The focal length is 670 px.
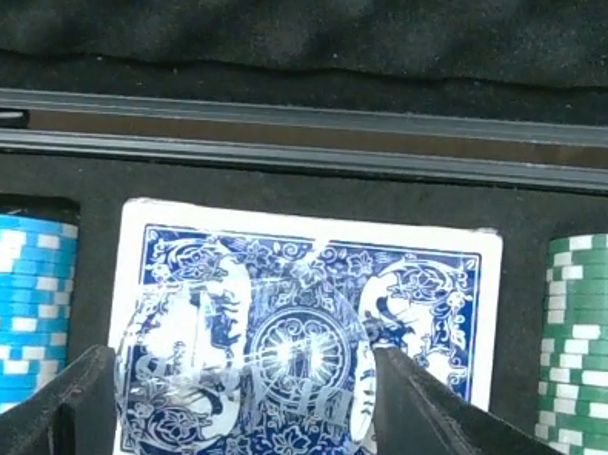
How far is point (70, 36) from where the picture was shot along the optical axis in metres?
0.171

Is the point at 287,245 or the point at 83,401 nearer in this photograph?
the point at 83,401

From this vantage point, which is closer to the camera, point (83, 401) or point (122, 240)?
point (83, 401)

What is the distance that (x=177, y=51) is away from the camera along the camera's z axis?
17.0 cm

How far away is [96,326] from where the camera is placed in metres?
0.159

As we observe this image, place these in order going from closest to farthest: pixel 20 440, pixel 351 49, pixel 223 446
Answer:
pixel 20 440 → pixel 223 446 → pixel 351 49

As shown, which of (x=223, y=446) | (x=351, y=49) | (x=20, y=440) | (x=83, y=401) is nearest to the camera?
(x=20, y=440)

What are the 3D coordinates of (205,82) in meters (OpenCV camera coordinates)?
(-0.025, -0.036, 0.171)

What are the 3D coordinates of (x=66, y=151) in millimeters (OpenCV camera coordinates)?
(-60, -19, 166)

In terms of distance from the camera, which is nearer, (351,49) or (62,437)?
(62,437)

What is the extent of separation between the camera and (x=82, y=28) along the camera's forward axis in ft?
0.557

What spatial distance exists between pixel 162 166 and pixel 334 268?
0.163 ft

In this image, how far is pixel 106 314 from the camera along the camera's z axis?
15.9cm

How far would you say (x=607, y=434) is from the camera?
0.143 metres

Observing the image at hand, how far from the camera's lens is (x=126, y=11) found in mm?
168

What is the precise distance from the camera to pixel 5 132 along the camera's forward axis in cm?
16.6

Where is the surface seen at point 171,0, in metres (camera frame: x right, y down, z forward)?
(-0.033, -0.055, 0.166)

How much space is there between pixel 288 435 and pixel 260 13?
101mm

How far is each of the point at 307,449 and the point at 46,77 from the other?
0.114 meters

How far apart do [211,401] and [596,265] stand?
0.090m

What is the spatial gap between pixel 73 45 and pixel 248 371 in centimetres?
9.4

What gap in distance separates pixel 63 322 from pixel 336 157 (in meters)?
0.077

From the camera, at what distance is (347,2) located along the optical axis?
16.5 cm
